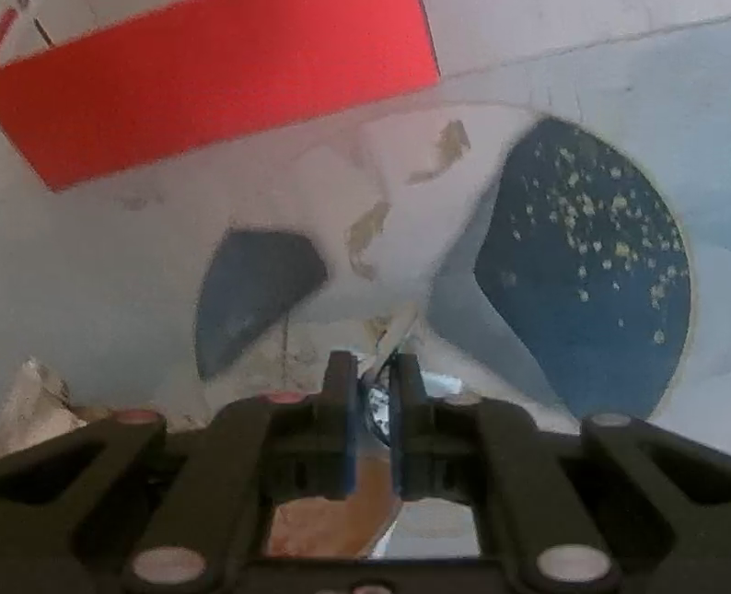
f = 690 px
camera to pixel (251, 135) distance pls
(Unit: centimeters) approximately 42cm
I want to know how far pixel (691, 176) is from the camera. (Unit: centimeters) approximately 32cm
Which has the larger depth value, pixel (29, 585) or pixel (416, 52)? pixel (416, 52)
